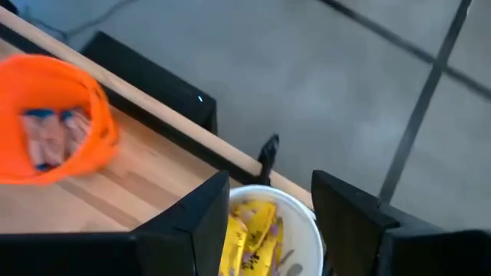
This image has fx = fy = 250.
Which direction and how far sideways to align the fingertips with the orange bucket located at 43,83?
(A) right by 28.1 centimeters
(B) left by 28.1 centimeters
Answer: (B) left by 28.1 centimeters
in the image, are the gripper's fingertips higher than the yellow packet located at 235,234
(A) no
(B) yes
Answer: (B) yes
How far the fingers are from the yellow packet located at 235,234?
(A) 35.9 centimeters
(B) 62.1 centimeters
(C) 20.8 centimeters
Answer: (C) 20.8 centimeters
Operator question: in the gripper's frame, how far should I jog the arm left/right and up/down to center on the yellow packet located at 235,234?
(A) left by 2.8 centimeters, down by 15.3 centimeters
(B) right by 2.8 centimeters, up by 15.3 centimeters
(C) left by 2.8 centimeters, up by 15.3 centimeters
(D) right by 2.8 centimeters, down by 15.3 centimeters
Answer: (A) left by 2.8 centimeters, down by 15.3 centimeters
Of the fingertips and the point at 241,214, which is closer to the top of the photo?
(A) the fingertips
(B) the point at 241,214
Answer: (A) the fingertips
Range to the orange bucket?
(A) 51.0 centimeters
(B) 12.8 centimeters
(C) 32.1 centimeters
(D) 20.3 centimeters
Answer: (C) 32.1 centimeters
